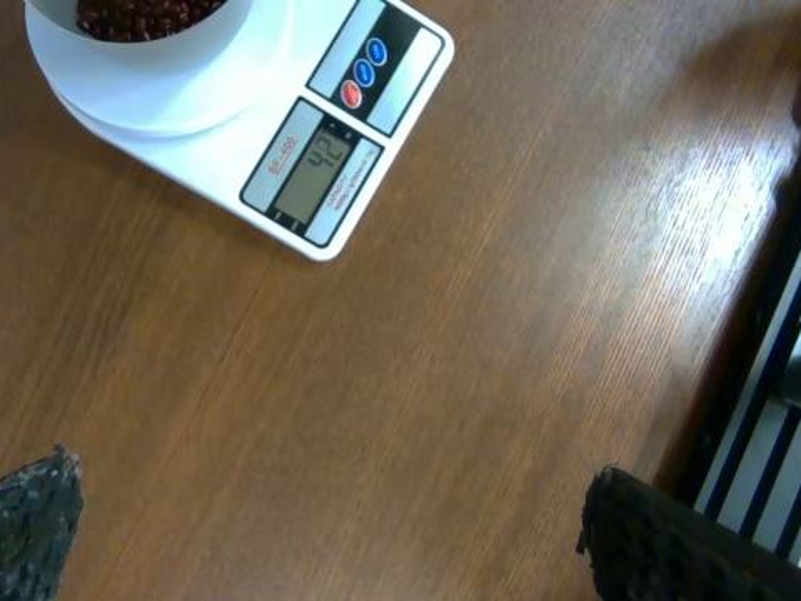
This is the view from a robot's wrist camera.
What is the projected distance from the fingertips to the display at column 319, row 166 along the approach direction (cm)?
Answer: 23.1 cm
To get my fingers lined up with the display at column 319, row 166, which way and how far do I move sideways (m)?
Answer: 0.012 m to the left
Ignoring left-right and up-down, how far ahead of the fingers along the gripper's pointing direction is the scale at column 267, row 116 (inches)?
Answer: 9.5 in
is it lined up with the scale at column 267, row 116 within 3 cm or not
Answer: No
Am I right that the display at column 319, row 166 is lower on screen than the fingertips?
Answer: No
